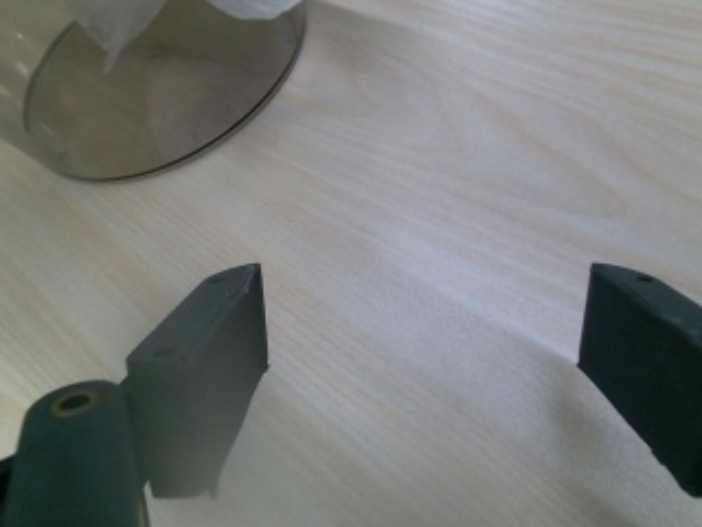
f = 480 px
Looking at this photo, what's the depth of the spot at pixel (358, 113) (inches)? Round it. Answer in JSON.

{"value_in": 7}

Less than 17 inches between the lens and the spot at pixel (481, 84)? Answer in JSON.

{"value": true}

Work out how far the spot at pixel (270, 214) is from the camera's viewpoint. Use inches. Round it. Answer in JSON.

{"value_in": 7}

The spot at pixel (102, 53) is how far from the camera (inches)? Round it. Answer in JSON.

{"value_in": 10}

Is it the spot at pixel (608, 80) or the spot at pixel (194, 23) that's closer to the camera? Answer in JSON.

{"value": "spot at pixel (608, 80)"}

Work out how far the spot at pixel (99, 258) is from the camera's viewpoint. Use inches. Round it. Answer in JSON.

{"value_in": 7}

